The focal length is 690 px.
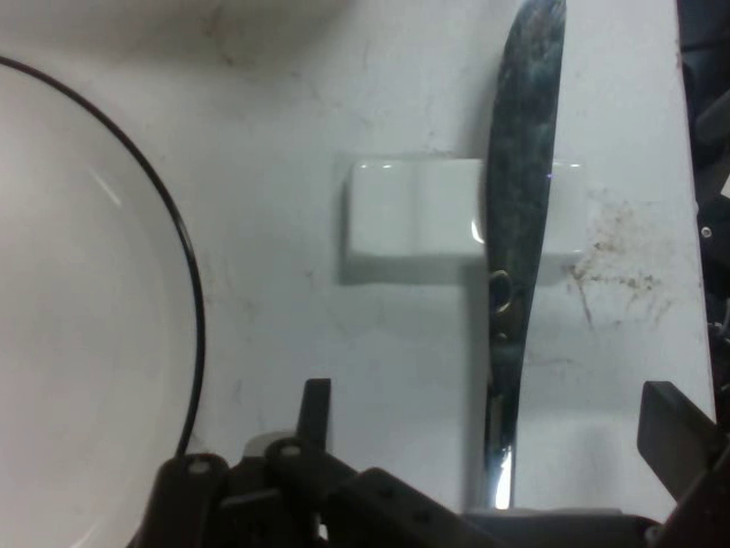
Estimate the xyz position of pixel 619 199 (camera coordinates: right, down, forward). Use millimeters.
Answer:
(81, -24, 222)

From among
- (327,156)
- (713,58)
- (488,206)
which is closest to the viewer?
(488,206)

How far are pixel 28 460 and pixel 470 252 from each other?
146mm

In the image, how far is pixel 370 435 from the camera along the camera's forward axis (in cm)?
21.3

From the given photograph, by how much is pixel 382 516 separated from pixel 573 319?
5.17 inches

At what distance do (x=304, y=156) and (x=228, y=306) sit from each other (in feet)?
0.177

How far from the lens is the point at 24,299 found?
21.7cm

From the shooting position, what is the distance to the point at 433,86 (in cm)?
22.8

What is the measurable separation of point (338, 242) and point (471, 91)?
2.61 inches

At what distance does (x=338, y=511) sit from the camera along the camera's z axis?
0.111 meters

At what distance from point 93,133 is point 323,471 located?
0.484ft

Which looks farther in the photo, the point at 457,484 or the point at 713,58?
the point at 713,58

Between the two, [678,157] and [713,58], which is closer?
[678,157]

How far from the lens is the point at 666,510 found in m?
0.208

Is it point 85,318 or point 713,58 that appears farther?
point 713,58

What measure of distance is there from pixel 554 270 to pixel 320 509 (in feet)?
0.424

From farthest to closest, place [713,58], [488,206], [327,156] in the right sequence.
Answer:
[713,58], [327,156], [488,206]

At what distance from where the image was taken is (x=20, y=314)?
21.6cm

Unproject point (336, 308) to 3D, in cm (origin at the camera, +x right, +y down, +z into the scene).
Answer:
(-0.9, 1.1, 21.8)

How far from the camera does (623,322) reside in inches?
8.50

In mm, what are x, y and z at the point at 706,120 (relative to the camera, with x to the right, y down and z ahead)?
(285, -129, 585)

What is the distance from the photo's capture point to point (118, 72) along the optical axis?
0.230m

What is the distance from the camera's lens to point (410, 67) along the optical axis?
22.9 centimetres
